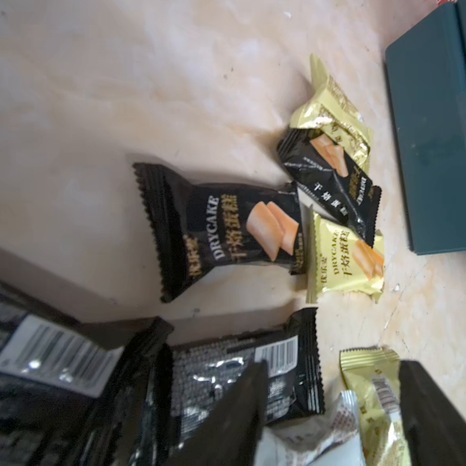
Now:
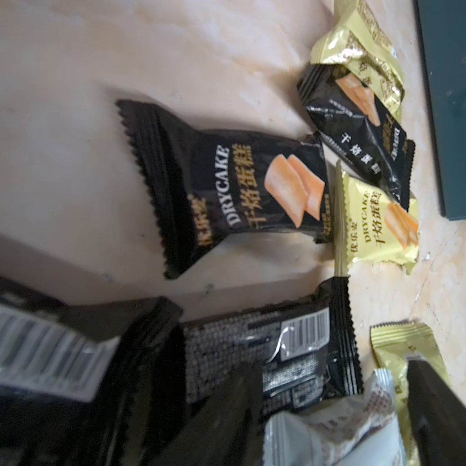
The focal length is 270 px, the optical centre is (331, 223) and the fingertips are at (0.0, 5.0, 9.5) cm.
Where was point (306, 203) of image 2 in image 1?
[281, 241]
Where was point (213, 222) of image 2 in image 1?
[202, 257]
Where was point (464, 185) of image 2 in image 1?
[429, 224]
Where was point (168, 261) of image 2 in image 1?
[164, 288]
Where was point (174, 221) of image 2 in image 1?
[171, 256]
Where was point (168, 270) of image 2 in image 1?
[163, 295]
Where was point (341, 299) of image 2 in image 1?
[309, 328]
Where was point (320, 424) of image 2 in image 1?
[287, 438]
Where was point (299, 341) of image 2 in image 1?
[270, 363]
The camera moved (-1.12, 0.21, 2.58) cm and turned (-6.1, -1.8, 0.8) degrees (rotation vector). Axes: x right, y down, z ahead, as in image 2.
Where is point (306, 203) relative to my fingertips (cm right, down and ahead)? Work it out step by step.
In image 1: (281, 241)
Lens distortion: small, but non-square pixels can throw off triangulation
Depth ≈ 12.1 cm
Right of the camera = (x - centre x) · depth / focal length = (306 - 331) · 12.1 / 270 = -1.1 cm
Down from the camera = (y - centre y) · depth / focal length = (203 - 223) · 12.1 / 270 = -0.9 cm
Offset = (right, down, depth) - fingertips = (-1.1, -0.9, 12.1) - (0.0, 5.0, 9.5) = (-1.1, -5.9, 2.6) cm
Between the fingers? no
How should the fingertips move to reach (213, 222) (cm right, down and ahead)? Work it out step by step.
In image 1: (202, 257)
Lens distortion: small
With the camera's turn undone = (202, 257) rotated by (6.1, 1.8, -0.8) degrees = (214, 229)
Disparity in y = 229 - 222 = 7 px, too small to triangulate
Depth ≈ 9.2 cm
Right of the camera = (x - centre x) · depth / focal length = (213 - 331) · 9.2 / 270 = -4.0 cm
Down from the camera = (y - centre y) · depth / focal length = (222 - 223) · 9.2 / 270 = 0.0 cm
Offset = (right, down, depth) - fingertips = (-4.0, 0.0, 9.2) - (0.0, 5.0, 9.5) = (-4.0, -5.0, -0.3) cm
Between the fingers? no
